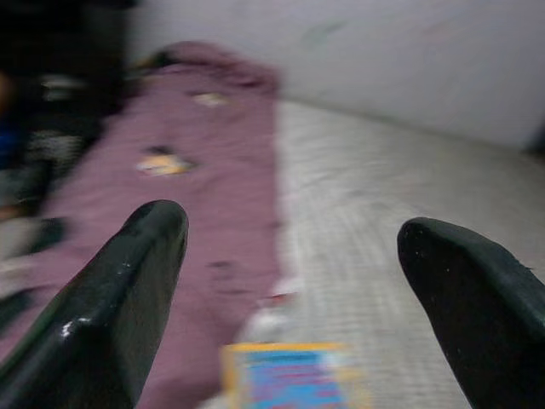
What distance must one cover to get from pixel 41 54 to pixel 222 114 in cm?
49.0

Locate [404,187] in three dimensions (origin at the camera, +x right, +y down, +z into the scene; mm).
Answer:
(362, -49, 952)

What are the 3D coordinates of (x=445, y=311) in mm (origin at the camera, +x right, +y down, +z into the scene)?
(40, 25, 80)

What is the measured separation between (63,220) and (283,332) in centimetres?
37.1

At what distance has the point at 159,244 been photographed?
0.077 meters

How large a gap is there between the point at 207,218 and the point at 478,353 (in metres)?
0.560

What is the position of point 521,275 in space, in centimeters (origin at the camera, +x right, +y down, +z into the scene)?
(4.7, 1.3, 6.4)

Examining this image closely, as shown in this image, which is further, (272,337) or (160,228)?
(272,337)

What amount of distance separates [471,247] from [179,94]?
109.5 cm

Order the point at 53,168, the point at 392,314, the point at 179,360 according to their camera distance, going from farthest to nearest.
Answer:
1. the point at 53,168
2. the point at 392,314
3. the point at 179,360

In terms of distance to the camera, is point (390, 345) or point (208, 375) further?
point (390, 345)

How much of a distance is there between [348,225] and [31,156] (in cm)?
87.4

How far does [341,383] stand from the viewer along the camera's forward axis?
0.424 m

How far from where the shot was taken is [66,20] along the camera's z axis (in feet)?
2.850

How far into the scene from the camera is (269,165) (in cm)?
83.3

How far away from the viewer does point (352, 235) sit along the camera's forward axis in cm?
70.6

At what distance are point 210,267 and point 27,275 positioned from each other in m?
0.229

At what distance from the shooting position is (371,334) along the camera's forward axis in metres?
0.506

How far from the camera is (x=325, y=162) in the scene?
0.970m

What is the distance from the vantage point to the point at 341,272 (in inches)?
23.85

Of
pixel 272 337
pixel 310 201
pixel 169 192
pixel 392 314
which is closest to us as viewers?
pixel 272 337

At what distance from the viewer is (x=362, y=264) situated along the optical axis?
2.089 feet

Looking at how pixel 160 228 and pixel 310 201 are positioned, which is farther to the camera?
pixel 310 201
